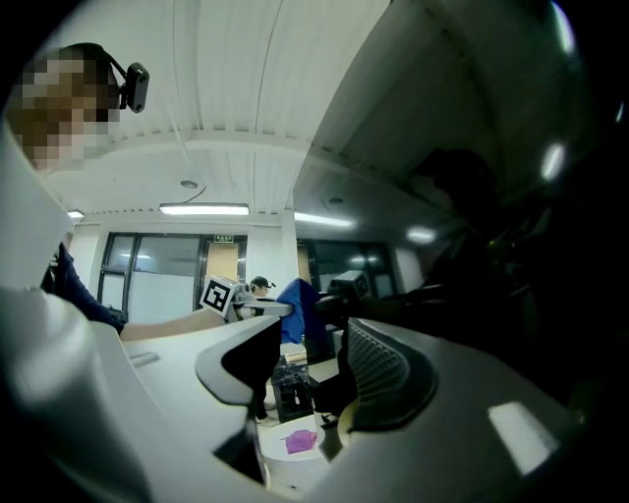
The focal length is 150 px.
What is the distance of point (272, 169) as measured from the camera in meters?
1.70

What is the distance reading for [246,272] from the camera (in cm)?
230.6

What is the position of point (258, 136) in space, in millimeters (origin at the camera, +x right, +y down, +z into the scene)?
(-560, -1087, 1183)

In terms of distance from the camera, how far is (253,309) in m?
0.27

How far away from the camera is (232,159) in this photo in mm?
1437

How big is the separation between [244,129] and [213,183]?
37.02 inches

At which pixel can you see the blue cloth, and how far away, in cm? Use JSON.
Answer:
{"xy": [298, 307], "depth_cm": 29.0}

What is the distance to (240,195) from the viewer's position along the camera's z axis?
2.05 metres

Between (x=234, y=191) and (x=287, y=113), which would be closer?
(x=287, y=113)

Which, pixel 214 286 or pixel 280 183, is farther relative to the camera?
pixel 280 183

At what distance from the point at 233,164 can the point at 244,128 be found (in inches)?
20.25

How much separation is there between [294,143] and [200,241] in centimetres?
240.2

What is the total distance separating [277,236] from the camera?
2673 millimetres

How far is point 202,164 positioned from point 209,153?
8.12 inches

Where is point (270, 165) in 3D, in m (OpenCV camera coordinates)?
(-0.564, -1.013, 1.635)

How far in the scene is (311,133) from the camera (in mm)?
1294

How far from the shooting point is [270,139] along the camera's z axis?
121.6 cm
